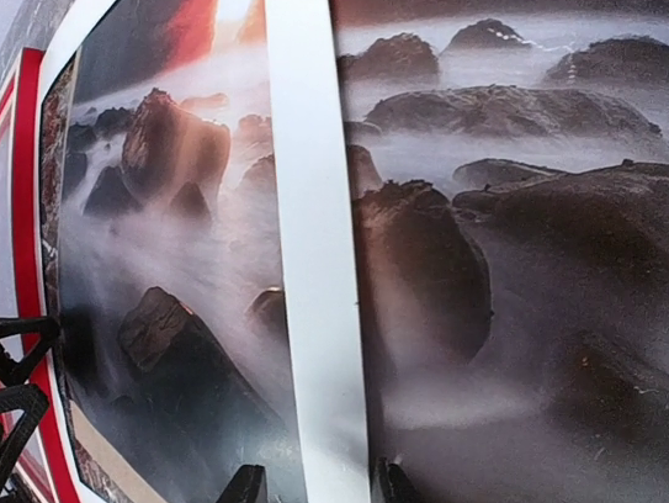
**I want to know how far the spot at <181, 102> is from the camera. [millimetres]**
144 mm

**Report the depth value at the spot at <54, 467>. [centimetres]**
25.1 cm

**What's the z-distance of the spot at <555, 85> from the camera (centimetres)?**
7.3 cm

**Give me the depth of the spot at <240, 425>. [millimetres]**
130 mm

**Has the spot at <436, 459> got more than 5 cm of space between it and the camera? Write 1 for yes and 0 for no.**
1

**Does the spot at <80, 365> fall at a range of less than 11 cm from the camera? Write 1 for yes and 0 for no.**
0

